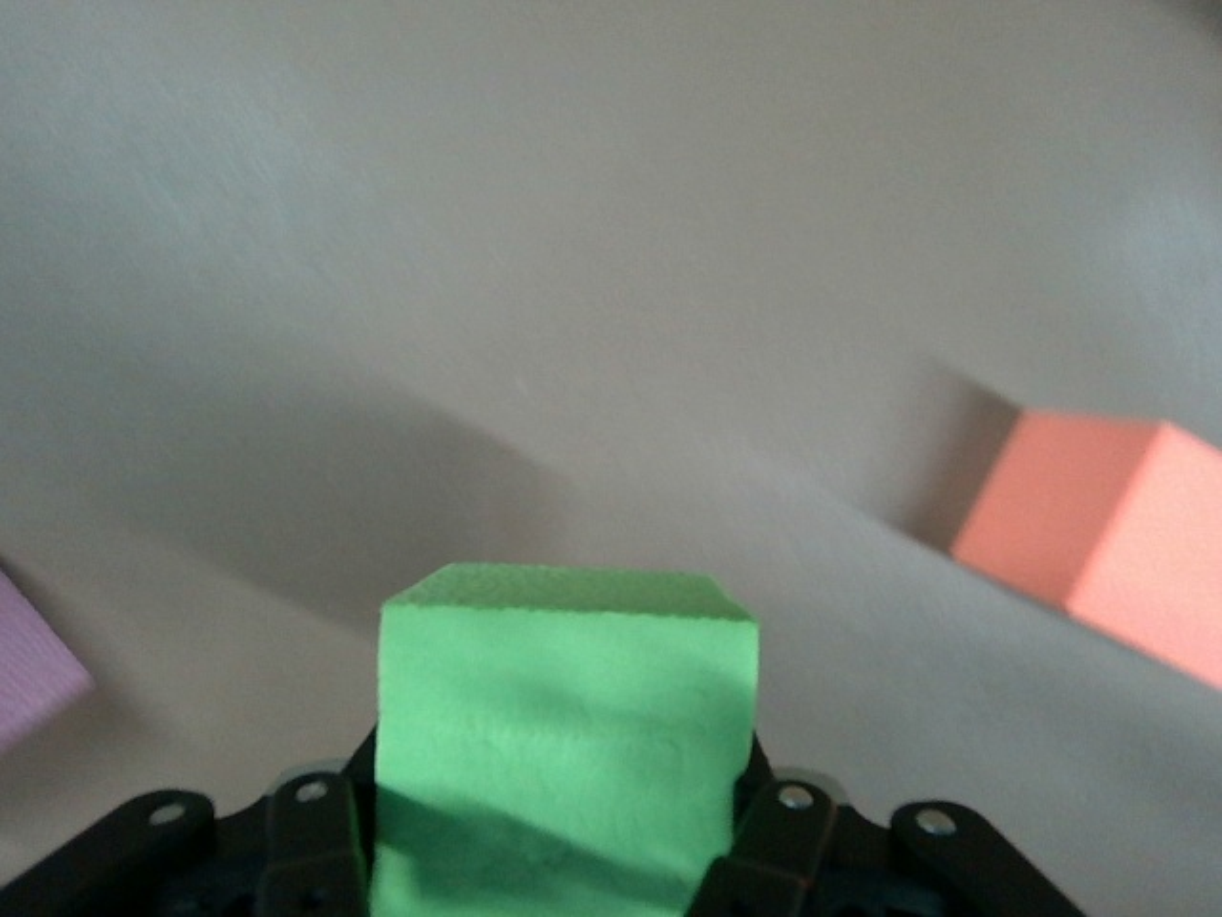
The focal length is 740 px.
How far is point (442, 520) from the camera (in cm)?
25.0
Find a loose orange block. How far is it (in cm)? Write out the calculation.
Pixel: (1100, 543)
Opposite edges: (1082, 621), (1176, 426)
Size in the image = √((1176 - 1082)² + (621 - 426)²) = 216 px
Actual size ≈ 5.9 cm
Depth = focal length · actual size / size in the image = 740 · 5.9 / 216 = 20.2 cm
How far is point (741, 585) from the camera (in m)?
0.263
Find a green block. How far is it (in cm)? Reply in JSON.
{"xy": [562, 736], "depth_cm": 11.8}
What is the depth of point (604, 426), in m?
0.252
